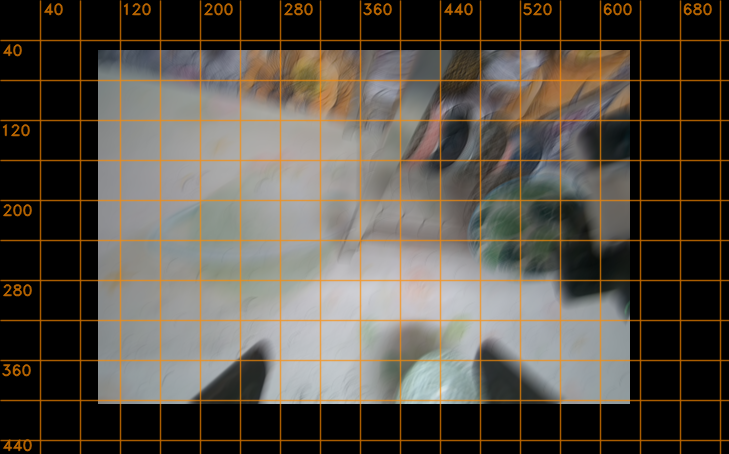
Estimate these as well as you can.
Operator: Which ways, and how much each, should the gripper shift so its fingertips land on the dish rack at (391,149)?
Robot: It's 1.5 cm right, 6.8 cm up and 11.9 cm forward.
